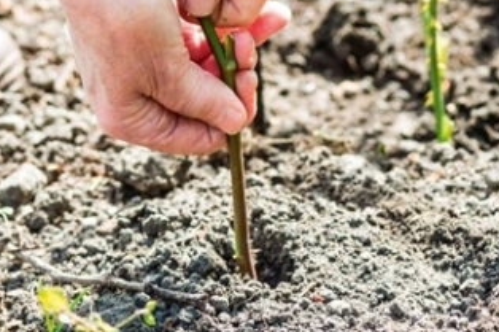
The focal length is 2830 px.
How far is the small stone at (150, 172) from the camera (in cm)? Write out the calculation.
Edge pixels: (110, 161), (185, 178)
Real size ~ 4.4 cm
Size in pixels = sqrt((185 - 110)**2 + (178 - 161)**2) = 77 px
Distance = focal length * real size / size in pixels = 2830 * 4.4 / 77 = 161.7 cm
